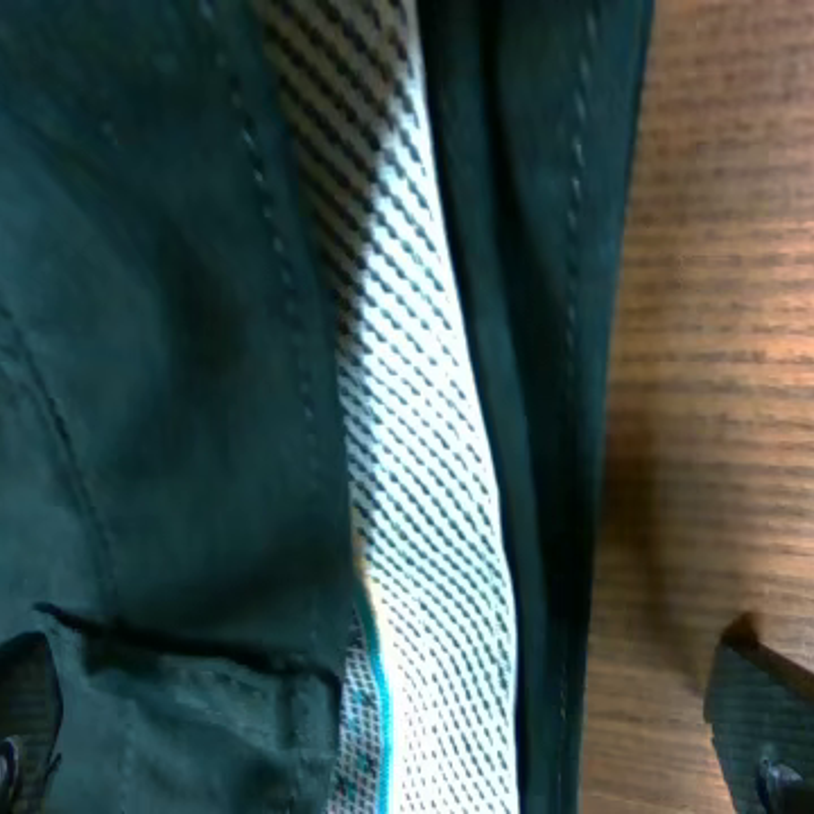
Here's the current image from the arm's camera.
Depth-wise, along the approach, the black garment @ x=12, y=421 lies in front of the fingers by 2.5 centimeters.
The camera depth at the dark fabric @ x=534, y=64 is 6.9 centimeters.
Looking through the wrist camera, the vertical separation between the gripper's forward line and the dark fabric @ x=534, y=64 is 7.2 centimeters up.
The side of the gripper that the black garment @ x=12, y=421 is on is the left.
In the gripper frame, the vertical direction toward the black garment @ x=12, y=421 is up.
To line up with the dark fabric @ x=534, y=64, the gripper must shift right.
